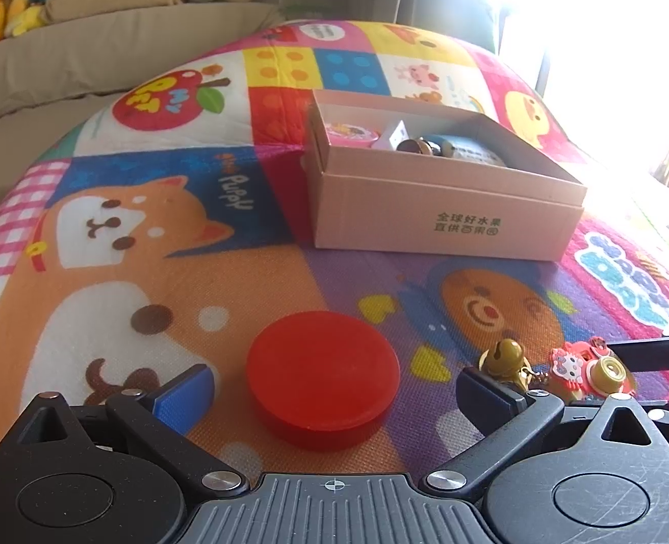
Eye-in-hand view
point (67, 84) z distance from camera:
87 cm
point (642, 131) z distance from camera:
154 cm
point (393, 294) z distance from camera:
22 cm
